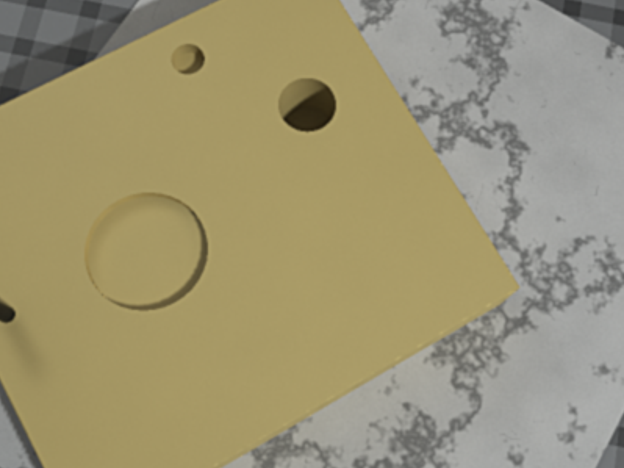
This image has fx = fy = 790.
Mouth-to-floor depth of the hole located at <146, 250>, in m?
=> approximately 0.004 m
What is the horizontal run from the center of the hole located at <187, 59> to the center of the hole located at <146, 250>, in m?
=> approximately 0.073 m
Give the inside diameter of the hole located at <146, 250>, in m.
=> approximately 0.042 m
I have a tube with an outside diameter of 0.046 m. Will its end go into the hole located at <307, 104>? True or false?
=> false
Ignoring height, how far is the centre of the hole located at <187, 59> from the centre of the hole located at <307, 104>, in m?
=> approximately 0.047 m
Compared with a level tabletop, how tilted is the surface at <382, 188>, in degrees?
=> approximately 0°
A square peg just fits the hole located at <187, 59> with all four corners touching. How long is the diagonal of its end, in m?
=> approximately 0.012 m
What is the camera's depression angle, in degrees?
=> approximately 75°
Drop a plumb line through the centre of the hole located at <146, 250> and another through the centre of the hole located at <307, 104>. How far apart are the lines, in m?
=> approximately 0.078 m
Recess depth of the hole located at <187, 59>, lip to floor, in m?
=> approximately 0.007 m
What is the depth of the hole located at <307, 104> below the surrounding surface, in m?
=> approximately 0.026 m
